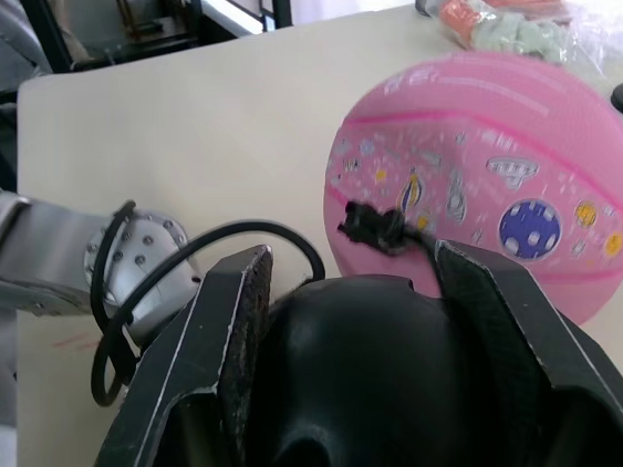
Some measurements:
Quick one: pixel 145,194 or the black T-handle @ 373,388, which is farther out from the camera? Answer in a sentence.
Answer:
That's pixel 145,194.
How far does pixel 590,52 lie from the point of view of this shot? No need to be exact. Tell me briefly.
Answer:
51 cm or so.
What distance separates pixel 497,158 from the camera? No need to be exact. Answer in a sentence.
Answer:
It's about 19 cm away.
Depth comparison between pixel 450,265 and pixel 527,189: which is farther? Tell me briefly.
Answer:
Pixel 527,189, I'd say.
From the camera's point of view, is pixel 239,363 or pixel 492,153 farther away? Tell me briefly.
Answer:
Farther: pixel 492,153
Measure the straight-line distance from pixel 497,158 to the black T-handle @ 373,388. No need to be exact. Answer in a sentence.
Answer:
The distance is about 16 cm.
